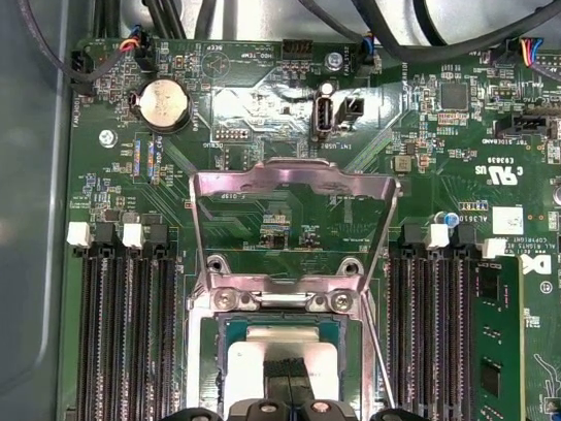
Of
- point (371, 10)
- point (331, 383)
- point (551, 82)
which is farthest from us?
point (551, 82)

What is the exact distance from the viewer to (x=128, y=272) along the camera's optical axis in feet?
0.53

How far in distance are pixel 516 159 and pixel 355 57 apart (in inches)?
3.19

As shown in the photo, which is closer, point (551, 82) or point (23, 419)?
point (23, 419)

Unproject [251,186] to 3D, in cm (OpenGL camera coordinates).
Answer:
(-0.9, 0.7, -12.0)

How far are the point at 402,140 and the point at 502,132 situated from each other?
0.140 ft

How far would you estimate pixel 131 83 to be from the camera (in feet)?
0.56

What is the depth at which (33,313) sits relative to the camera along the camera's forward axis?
5.78 inches

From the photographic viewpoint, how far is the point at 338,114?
0.17 metres

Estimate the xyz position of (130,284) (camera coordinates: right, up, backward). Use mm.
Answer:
(-60, -30, -161)

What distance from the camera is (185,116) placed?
0.540 feet

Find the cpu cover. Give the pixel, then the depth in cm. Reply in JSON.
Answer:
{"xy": [289, 174], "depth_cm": 11.5}

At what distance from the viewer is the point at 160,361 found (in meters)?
0.16

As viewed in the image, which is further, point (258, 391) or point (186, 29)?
point (186, 29)

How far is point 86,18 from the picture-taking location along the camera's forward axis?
0.591 ft

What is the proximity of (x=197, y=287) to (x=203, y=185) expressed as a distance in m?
0.06

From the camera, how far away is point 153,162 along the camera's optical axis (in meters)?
0.17

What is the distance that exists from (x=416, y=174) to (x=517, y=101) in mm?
55
